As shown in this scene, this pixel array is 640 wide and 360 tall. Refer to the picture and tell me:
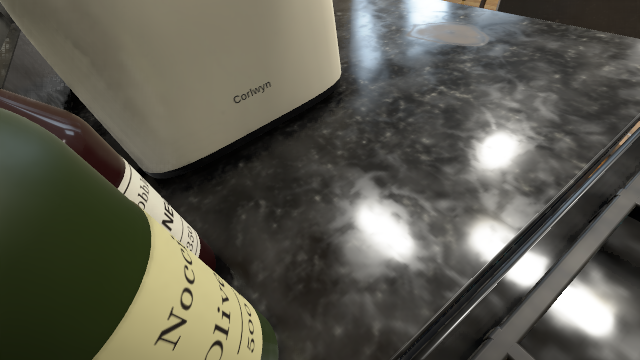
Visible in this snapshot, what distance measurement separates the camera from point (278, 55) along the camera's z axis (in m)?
0.269

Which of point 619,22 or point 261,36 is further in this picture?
point 619,22

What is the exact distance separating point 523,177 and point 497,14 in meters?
0.341

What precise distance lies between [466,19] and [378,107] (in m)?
0.259

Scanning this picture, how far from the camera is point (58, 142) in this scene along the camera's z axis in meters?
0.062

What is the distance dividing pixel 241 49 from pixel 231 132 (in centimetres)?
8.2

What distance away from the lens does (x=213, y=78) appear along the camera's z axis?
0.805 feet

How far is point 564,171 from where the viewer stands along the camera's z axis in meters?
0.226

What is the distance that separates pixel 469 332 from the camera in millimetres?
165

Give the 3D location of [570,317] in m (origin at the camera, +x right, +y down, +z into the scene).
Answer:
(0.148, 0.081, 0.162)

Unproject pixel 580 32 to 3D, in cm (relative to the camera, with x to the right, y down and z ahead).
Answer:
(34.1, -19.3, 35.7)

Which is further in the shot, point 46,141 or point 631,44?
point 631,44

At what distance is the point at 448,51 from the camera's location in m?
0.378

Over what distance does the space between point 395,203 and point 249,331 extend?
0.493ft

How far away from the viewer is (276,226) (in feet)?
0.772

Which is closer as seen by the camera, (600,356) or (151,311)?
(151,311)

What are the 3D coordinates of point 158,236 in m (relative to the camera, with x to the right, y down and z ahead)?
(-0.049, 0.017, 0.083)

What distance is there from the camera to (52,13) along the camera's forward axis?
6.88 inches

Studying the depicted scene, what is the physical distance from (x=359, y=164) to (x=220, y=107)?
0.478ft

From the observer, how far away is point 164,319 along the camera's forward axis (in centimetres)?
7.6

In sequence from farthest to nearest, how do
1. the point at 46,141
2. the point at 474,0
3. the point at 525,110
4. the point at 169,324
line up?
the point at 474,0 > the point at 525,110 > the point at 169,324 > the point at 46,141

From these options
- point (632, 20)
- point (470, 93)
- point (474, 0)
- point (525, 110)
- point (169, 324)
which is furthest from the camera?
point (474, 0)

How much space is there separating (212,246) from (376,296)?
0.140 meters
